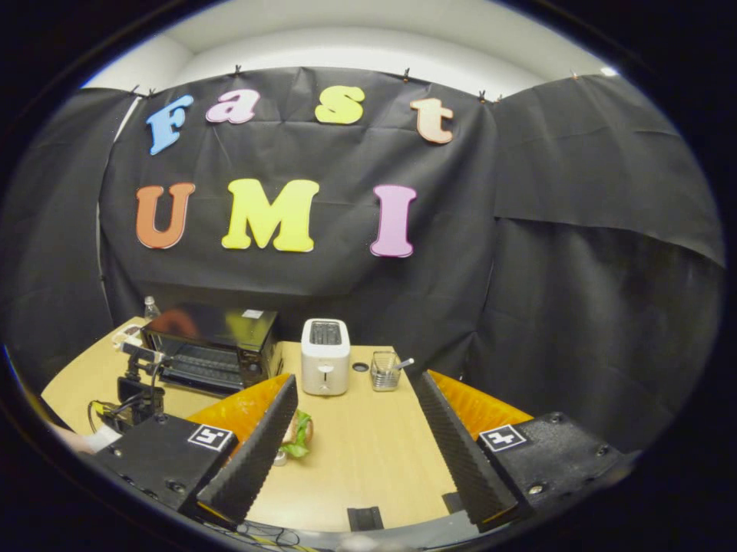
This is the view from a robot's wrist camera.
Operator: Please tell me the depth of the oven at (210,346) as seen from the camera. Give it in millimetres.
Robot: 422 mm
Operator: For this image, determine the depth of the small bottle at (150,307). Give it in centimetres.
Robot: 50.5 cm
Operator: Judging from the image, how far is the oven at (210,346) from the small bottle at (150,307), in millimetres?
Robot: 325 mm
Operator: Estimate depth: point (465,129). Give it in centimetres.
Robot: 82.4 cm
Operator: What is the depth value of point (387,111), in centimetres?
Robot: 78.7 cm
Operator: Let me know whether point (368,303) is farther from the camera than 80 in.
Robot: no
